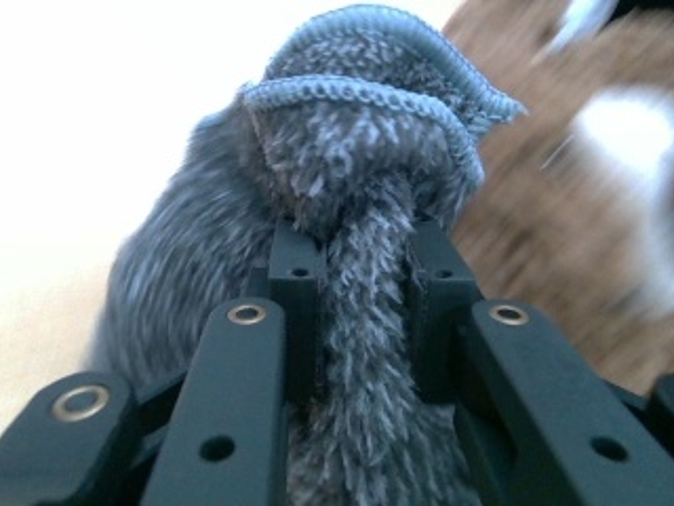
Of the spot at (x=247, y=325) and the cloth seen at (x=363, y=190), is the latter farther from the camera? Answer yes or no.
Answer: yes
